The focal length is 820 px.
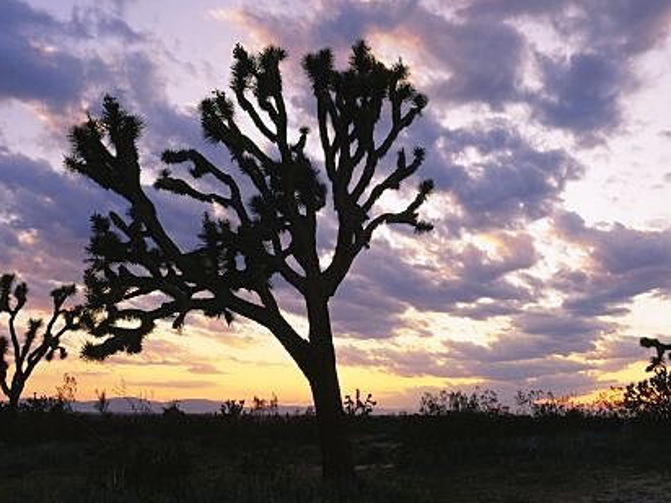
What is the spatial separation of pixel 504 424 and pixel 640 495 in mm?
8020

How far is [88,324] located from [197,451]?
23.0 ft

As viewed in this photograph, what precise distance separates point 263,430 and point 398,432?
4246 mm

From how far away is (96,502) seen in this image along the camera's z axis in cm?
959

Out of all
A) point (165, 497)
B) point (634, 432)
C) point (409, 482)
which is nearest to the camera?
point (165, 497)

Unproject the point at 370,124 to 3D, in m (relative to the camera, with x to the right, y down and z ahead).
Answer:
(0.65, -2.40, 15.48)

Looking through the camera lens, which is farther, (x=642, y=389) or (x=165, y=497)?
(x=642, y=389)

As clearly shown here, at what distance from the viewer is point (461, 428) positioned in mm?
20251

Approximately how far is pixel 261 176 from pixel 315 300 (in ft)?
8.43

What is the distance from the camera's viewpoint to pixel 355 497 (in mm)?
11469

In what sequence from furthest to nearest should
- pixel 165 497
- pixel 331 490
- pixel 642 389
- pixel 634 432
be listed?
pixel 642 389, pixel 634 432, pixel 331 490, pixel 165 497

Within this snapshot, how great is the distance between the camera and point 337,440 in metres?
14.1

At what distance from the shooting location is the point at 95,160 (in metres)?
14.6

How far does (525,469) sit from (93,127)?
33.3ft

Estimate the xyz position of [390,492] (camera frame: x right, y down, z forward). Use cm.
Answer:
(80, 357, 1225)

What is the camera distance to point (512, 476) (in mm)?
15038

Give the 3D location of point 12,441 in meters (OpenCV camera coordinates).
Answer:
(-9.60, 5.64, 24.38)

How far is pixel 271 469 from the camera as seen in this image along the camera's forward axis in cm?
1372

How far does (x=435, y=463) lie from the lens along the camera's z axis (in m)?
16.9

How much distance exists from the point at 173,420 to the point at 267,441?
23.0ft

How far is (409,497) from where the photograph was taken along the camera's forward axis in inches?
479

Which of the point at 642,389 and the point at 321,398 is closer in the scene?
the point at 321,398

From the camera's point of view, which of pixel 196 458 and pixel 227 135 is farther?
pixel 196 458
